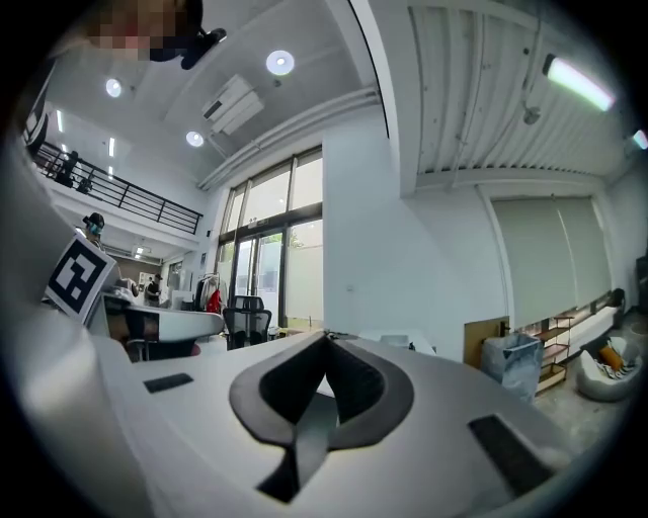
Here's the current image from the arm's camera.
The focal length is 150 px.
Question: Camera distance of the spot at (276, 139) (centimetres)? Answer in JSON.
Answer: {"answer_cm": 320.8}

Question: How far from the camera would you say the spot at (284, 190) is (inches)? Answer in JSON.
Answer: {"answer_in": 134.3}

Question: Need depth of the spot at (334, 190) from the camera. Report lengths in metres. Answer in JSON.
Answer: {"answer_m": 2.370}

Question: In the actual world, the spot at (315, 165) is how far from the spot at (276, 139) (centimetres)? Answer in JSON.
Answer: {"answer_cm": 130.9}

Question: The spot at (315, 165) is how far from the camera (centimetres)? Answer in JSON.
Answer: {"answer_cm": 321.1}

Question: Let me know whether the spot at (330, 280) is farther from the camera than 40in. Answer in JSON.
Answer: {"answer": true}

